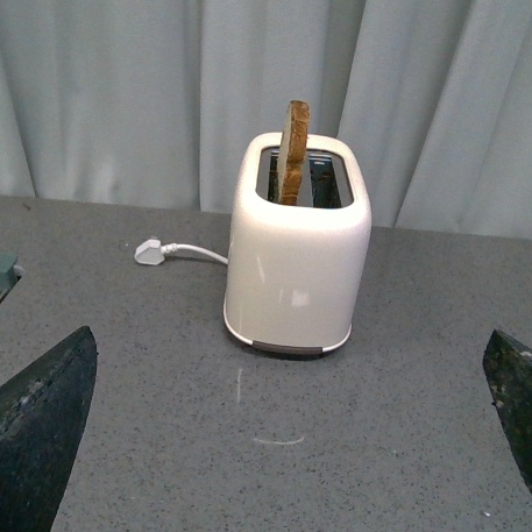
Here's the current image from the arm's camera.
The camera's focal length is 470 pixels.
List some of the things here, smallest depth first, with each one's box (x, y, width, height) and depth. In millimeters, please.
1. brown bread slice: [277, 100, 33, 105], 387 mm
2. white toaster: [224, 133, 147, 222], 416 mm

